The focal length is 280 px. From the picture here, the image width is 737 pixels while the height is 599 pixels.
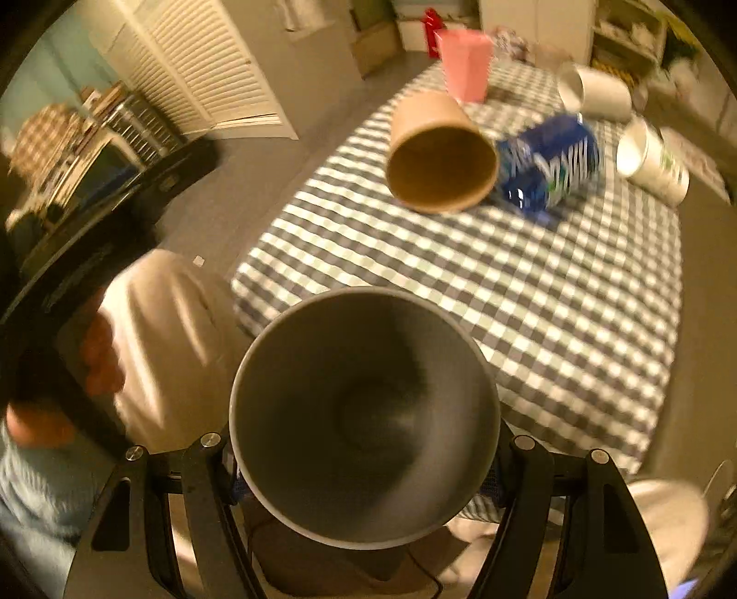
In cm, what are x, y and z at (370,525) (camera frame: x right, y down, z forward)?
(0.1, 6.2, 6.5)

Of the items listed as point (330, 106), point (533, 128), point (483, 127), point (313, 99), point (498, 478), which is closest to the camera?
point (498, 478)

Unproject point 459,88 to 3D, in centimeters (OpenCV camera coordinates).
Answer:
(11.6, -28.2, 26.5)

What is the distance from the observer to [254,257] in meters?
0.256

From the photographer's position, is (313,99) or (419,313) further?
(313,99)

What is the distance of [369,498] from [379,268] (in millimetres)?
168

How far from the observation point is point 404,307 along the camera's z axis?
0.085 meters

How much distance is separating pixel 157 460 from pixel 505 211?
0.274 metres

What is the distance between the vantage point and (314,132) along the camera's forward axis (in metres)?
1.134

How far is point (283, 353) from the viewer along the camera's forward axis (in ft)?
0.292

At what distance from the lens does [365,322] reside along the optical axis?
3.79 inches

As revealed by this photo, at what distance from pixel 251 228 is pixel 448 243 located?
3.194 feet

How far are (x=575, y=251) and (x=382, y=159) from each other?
0.207 meters

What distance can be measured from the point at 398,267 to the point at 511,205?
11.7cm

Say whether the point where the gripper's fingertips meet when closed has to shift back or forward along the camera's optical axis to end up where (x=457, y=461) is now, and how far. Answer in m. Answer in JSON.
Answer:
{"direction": "back", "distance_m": 0.049}

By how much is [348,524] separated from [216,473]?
0.041 m

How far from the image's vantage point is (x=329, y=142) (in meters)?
1.073

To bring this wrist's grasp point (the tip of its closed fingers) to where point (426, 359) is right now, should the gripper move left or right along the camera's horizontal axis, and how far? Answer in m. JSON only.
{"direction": "right", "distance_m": 0.020}

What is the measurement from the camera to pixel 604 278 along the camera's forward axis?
6.71 inches

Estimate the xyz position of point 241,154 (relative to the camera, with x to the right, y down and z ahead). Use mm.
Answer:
(-676, -829, 1234)

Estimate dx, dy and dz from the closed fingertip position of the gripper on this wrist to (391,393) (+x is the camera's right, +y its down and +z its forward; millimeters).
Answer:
(10, 4, 2)

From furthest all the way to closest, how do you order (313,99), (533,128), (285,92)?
(313,99) → (285,92) → (533,128)

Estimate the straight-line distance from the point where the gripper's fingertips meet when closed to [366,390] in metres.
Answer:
0.005

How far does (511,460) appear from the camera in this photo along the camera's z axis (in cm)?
6.9

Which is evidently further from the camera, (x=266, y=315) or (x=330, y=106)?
(x=330, y=106)

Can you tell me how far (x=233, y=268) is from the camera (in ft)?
3.122

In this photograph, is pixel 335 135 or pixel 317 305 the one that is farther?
pixel 335 135
